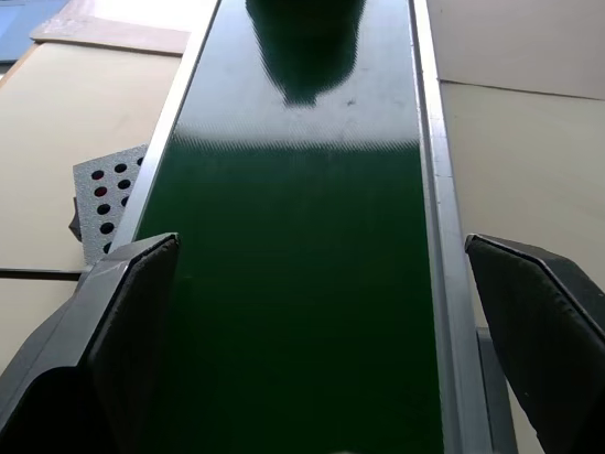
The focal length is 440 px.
Of the two, the spot at pixel (392,61) and the spot at pixel (153,248), the farther is the spot at pixel (392,61).
Of the spot at pixel (217,241) and the spot at pixel (399,50), the one with the larger depth is the spot at pixel (399,50).
In terms of distance to the camera, between the spot at pixel (319,327) and the spot at pixel (120,434) the larger belongs to the spot at pixel (319,327).
